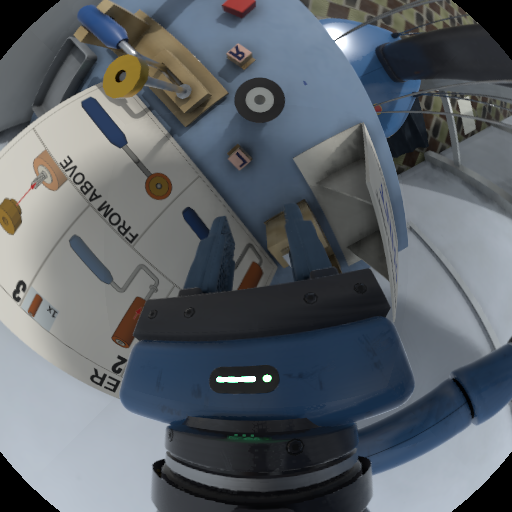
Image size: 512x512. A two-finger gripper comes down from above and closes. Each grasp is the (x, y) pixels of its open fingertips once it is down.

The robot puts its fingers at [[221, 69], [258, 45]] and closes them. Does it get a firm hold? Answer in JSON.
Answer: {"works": true}

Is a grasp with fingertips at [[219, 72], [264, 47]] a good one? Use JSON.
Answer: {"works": true}

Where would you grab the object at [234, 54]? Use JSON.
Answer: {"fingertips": [[227, 67], [253, 48]]}

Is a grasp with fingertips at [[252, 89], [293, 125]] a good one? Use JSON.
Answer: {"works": false, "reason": "finger_hits_object"}

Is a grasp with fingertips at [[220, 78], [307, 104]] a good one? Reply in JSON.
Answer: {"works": true}

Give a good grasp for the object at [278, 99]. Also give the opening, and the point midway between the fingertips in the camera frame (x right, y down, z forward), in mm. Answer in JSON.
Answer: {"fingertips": [[225, 99], [292, 109]], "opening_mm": 62, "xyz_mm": [3, -141, 140]}

